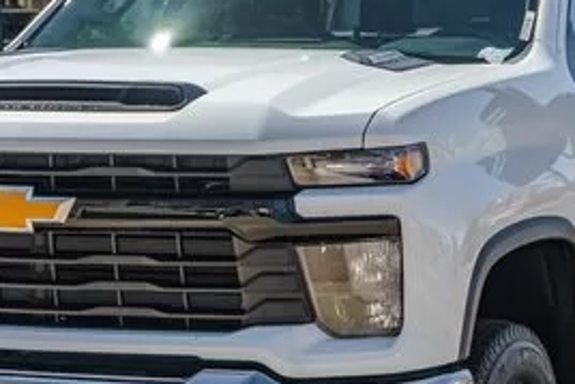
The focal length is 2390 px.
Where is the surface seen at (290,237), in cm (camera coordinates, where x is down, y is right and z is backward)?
(11, 1, -608)

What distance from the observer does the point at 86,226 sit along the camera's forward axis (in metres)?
6.25

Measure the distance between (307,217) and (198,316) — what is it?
1.29ft

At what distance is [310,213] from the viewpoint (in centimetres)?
608

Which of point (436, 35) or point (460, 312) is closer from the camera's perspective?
point (460, 312)

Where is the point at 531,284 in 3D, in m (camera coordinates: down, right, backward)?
(0.28, 0.73, -7.17)

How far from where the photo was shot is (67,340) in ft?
20.5

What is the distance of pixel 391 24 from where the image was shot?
24.8 ft

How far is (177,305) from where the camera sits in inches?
245

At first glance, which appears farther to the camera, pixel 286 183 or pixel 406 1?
pixel 406 1

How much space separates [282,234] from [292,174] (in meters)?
0.16

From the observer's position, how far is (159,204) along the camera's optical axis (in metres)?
6.16

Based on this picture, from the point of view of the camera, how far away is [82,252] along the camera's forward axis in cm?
629

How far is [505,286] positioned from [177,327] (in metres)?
1.30

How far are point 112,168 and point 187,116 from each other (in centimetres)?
24

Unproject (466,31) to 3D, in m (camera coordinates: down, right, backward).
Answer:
(-0.50, 0.56, -7.47)

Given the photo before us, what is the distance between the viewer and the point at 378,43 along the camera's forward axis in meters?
7.46

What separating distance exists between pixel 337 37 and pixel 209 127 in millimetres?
1509

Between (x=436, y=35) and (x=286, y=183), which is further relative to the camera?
(x=436, y=35)

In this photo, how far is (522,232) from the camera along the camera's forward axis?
263 inches

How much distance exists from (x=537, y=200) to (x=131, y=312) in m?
1.28
